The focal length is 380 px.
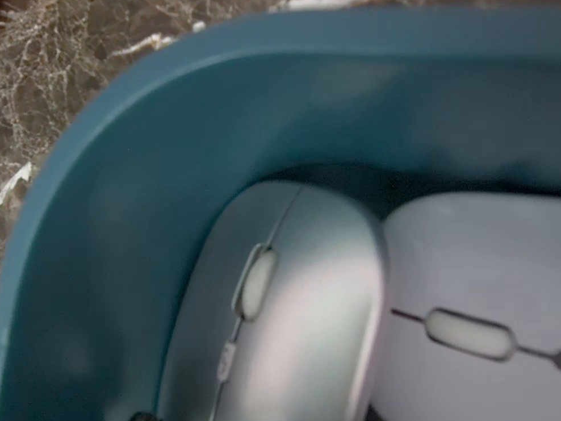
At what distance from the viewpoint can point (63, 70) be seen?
0.477 ft

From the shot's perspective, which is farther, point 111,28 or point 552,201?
point 111,28

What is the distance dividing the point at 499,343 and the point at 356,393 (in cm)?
2.8

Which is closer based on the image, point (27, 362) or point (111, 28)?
point (27, 362)

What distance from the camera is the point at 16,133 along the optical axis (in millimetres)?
152

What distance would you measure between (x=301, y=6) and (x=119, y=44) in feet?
0.227

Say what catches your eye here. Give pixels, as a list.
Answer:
- silver mouse [283,347]

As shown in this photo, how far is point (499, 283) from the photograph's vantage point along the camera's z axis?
76 millimetres

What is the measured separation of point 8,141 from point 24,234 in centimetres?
11.2

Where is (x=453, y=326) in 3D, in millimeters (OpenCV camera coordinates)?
(33, 21, 78)

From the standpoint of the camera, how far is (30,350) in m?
0.073

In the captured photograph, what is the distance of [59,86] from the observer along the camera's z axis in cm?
14.6

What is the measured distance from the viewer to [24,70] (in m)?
0.151

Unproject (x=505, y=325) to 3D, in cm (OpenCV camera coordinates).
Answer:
(4.2, 2.0, 7.5)

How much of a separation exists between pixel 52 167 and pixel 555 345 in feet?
0.319

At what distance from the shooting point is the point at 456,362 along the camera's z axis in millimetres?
78

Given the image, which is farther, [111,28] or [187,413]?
[111,28]

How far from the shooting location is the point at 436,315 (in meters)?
0.079
